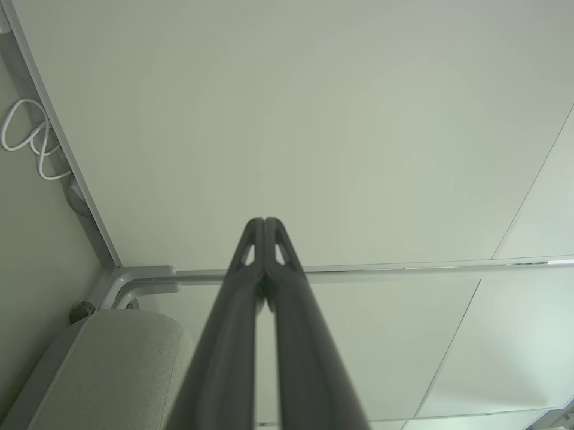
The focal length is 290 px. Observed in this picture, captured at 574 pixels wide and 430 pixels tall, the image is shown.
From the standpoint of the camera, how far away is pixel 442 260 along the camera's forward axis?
91.1cm

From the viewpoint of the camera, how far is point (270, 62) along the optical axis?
1.903ft

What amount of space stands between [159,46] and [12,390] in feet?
2.475

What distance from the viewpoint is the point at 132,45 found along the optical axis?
1.782 feet

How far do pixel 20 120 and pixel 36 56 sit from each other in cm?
14.7

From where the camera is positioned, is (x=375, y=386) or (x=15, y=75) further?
(x=375, y=386)

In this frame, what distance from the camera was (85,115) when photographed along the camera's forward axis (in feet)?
2.005

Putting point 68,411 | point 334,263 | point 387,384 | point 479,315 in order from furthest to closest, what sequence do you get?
point 387,384, point 479,315, point 334,263, point 68,411

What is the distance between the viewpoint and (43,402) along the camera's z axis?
518 mm

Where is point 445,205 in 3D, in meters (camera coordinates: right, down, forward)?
(0.426, -0.025, 0.799)

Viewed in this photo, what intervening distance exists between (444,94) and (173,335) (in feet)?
2.694

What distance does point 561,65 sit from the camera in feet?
2.006

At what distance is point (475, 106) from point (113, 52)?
30.62 inches

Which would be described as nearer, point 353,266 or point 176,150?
point 176,150

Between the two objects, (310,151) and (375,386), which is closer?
(310,151)

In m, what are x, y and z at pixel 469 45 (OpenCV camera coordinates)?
(0.370, -0.343, 0.584)

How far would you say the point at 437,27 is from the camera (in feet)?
1.845

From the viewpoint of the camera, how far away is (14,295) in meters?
0.563

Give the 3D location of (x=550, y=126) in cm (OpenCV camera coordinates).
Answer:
(62.2, -20.8, 68.7)

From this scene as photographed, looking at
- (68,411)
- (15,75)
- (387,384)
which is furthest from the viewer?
(387,384)

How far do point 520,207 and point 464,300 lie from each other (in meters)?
0.367

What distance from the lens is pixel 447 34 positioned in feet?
1.872

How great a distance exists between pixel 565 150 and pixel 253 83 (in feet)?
2.568
